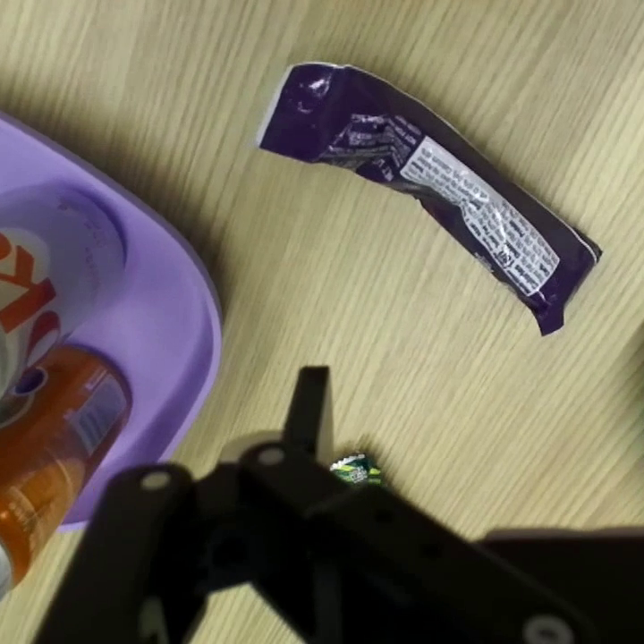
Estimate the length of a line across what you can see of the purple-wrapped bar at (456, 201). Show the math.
Physical span ≈ 13.7 cm
Opposite edges: (281, 85), (581, 284)
Span in the image = √((581 - 281)² + (284 - 85)²) = 360 px
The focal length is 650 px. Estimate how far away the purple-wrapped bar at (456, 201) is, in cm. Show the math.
Distance from the camera = focal length × physical span / span in the image = 650 × 13.7 / 360 = 24.7 cm
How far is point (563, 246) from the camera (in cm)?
25.2
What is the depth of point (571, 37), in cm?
24.3
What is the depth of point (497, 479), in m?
0.33
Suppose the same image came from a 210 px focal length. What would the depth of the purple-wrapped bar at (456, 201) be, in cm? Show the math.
Distance from the camera = focal length × physical span / span in the image = 210 × 13.7 / 360 = 8.0 cm
